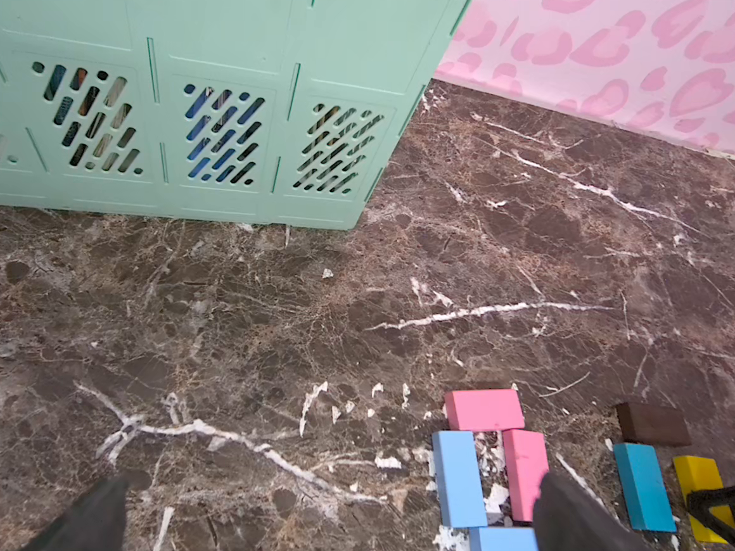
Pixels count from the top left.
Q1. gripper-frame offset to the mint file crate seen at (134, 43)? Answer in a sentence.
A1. Getting the fingertips onto the mint file crate requires moving 10.7 centimeters to the left, 8.1 centimeters up and 19.1 centimeters forward.

